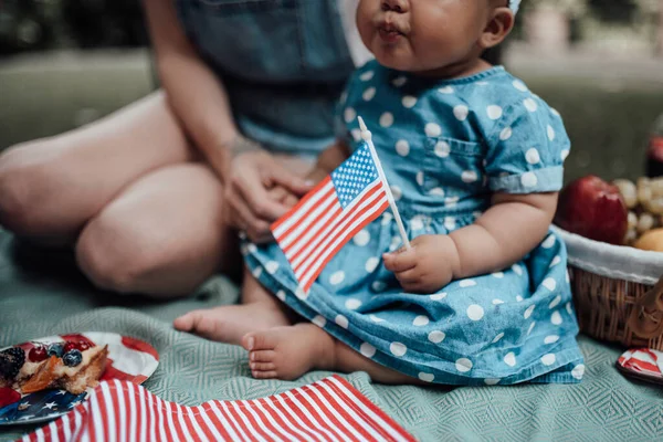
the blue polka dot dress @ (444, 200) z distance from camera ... 0.959 m.
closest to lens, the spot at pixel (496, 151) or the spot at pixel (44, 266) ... The spot at pixel (496, 151).
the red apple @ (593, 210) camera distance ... 0.999 m.
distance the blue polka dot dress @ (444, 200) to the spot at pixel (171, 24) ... 0.445 m.
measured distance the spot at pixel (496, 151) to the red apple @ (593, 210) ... 0.153 m.
